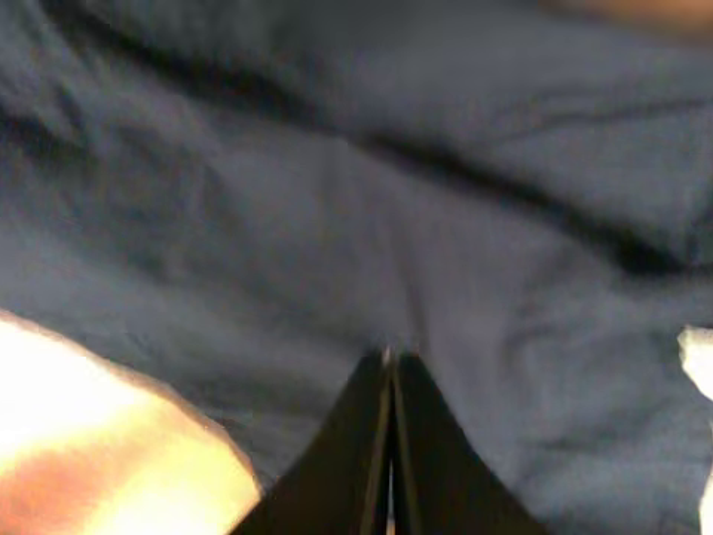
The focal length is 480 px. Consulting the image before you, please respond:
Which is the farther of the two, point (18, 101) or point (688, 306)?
point (18, 101)

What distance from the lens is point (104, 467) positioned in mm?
321

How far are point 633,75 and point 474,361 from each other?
0.483 ft

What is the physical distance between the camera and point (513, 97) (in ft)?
0.687

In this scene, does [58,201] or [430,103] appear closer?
[430,103]

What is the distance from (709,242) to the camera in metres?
0.197

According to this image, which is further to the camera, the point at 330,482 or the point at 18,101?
the point at 18,101

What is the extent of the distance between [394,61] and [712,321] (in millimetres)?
185

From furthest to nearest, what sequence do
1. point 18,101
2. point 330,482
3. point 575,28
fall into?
1. point 18,101
2. point 575,28
3. point 330,482

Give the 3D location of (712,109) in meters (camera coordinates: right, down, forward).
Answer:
(0.148, -0.066, 0.187)

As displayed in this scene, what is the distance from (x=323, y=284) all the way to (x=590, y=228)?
0.133 metres

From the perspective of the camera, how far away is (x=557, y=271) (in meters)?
0.218

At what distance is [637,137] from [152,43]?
24.1cm

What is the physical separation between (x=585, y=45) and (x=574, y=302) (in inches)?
4.45

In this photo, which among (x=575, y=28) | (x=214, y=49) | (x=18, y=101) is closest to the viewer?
(x=575, y=28)

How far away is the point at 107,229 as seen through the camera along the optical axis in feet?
0.937

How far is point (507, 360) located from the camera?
0.232 meters

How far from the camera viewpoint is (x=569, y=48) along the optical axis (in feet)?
0.653

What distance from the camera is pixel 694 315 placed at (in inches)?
8.02

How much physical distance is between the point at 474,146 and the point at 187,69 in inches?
5.98

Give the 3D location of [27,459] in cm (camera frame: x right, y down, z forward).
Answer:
(-22.0, 13.0, 33.9)

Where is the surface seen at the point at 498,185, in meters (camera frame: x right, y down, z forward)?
(0.066, -0.038, 0.218)

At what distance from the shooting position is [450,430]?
68 mm
